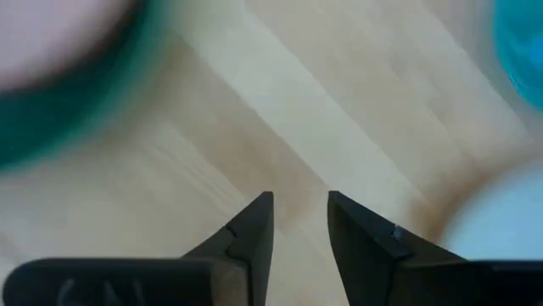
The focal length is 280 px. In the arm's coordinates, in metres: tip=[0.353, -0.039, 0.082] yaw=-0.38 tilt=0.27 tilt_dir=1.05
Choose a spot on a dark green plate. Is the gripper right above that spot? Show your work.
Dark green plate: pixel (47, 115)
Where the gripper would land: (282, 171)
Error right in the image ≈ -0.135 m
Error up in the image ≈ 0.038 m
Image right, in the arm's axes = (cos(yaw), sin(yaw)) = (cos(-0.38), sin(-0.38)) = (0.929, -0.371)
Image up, in the arm's axes = (-sin(yaw), cos(yaw)) = (0.371, 0.929)
Move = error right × image right + error up × image up = -0.135 × (0.929, -0.371) + 0.038 × (0.371, 0.929) = (-0.111, 0.085) m
New position = tip + move = (0.353, -0.039) + (-0.111, 0.085) = (0.242, 0.046) m
Length of the move = √((-0.111)² + 0.085²) = 0.140 m
Lined up (within 0.02 m)? 0.140 ≥ 0.02, so no
